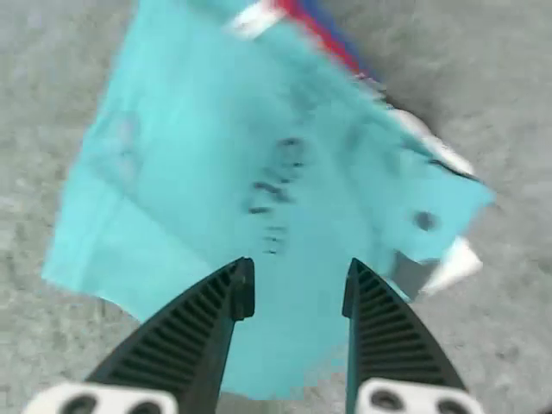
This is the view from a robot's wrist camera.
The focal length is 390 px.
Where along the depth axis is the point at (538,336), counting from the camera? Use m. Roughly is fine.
0.29 m
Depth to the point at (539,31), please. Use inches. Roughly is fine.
11 in
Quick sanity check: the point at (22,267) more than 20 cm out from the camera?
Yes
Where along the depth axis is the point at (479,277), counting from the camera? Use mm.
282 mm
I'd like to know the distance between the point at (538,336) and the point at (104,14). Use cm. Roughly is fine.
38 cm
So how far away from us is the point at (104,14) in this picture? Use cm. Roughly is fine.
26 cm
